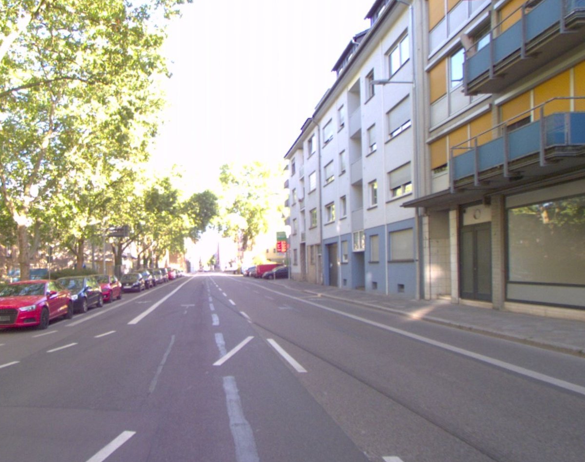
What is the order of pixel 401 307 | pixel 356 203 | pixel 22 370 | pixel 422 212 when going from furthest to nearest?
pixel 356 203 > pixel 422 212 > pixel 401 307 > pixel 22 370

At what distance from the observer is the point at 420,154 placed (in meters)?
19.3

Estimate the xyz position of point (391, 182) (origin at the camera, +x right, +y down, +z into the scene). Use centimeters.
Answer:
(422, -212, 2229)

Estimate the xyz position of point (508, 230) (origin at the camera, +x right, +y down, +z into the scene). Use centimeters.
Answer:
(592, 8, 1439)

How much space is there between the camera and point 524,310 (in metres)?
13.6

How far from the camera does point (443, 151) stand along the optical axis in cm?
1783

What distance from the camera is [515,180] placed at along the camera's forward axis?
472 inches

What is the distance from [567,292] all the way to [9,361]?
507 inches

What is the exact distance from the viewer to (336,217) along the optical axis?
30307 millimetres

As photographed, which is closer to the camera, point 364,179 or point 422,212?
point 422,212

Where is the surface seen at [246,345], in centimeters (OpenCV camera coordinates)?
(-104, 243, 919)

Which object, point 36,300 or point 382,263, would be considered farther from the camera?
point 382,263

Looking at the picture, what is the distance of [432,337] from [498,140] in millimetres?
6925

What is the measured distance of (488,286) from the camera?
1525cm

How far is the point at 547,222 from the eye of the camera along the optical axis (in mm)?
14705

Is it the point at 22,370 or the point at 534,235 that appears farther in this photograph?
the point at 534,235

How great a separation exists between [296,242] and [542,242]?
2915 cm

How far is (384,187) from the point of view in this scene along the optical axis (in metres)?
22.8

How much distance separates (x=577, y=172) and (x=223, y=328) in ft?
30.0

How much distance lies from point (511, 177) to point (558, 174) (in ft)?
3.64

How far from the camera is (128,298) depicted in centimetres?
2434

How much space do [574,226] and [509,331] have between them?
509cm

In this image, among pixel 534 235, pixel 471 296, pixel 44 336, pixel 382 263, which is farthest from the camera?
pixel 382 263
